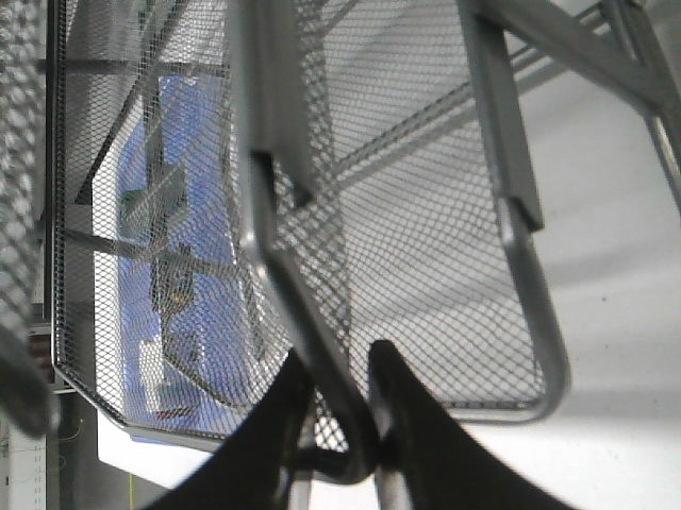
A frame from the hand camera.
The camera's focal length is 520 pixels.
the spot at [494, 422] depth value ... 6.0 in
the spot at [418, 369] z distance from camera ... 9.1 in
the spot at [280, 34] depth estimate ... 3.2 in
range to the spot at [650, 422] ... 6.2 in
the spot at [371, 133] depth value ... 9.9 in
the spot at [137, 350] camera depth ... 10.7 in
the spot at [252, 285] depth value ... 9.8 in
